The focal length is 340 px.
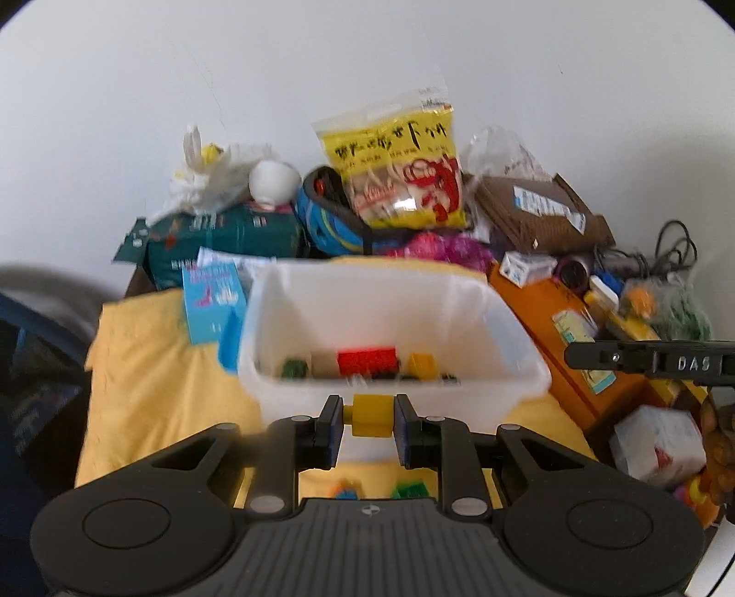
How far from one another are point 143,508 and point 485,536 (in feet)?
0.22

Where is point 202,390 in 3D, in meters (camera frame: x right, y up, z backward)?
(-0.189, -0.074, -0.358)

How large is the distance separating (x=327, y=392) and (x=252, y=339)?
75 mm

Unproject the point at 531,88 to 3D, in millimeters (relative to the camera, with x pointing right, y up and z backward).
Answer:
(384, 554, -585)

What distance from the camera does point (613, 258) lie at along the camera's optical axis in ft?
1.71

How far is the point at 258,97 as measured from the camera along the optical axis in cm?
51.0

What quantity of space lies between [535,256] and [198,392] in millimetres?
544

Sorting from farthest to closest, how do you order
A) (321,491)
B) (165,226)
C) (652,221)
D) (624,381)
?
(652,221), (165,226), (624,381), (321,491)

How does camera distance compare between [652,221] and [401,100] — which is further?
[652,221]

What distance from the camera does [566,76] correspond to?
56.7 centimetres

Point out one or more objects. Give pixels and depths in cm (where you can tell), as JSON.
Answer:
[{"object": "yellow block", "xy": [371, 416], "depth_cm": 14.2}, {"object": "white bin", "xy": [501, 381]}, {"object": "yellow cloth", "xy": [156, 377], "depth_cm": 34.1}, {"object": "red block", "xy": [366, 362], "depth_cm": 41.4}]

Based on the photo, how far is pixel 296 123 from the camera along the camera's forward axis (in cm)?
56.4

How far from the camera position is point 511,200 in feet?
1.80

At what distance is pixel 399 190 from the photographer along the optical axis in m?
0.57

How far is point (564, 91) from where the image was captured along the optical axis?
0.59m

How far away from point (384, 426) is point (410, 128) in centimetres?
60.3

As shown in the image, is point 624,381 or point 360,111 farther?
point 360,111

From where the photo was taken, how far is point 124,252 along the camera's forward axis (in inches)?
18.28
